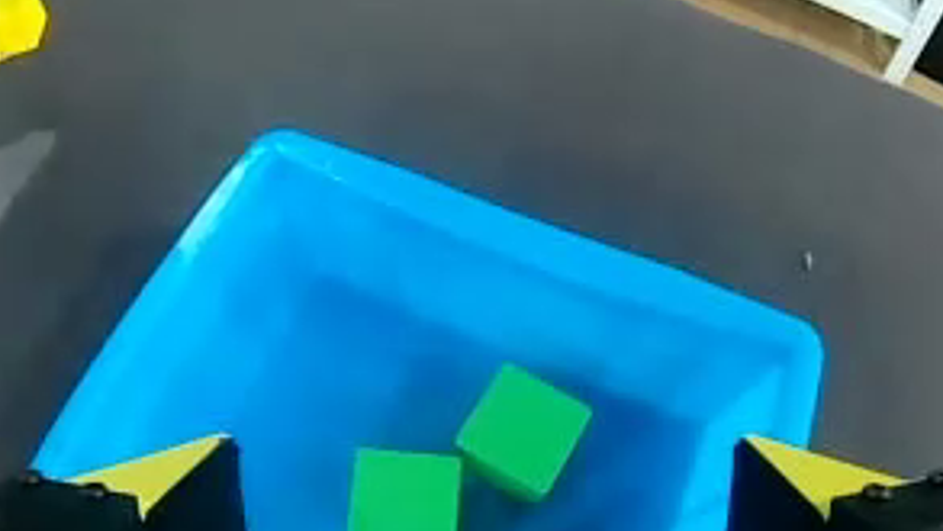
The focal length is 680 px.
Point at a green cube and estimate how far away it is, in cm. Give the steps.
Location: (522, 432)
Endpoints: (477, 407), (565, 460)
Size in pixels = sqrt((565 - 477)^2 + (460 - 407)^2) = 103 px
Real size: about 2.9 cm
Depth = focal length * real size / size in pixels = 680 * 2.9 / 103 = 19.1 cm
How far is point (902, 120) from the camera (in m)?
0.309
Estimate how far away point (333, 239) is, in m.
0.214
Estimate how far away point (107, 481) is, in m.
0.080
